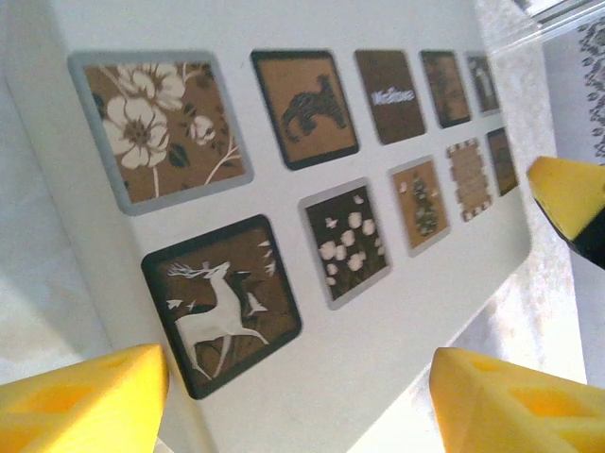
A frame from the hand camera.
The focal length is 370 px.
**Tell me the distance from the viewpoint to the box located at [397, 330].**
14.6 centimeters

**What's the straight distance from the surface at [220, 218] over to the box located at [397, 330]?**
8.6 centimeters

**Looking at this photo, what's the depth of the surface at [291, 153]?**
12.0 centimeters

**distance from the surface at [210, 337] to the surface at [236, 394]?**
1.8 centimeters

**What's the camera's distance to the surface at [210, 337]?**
9.7 centimeters

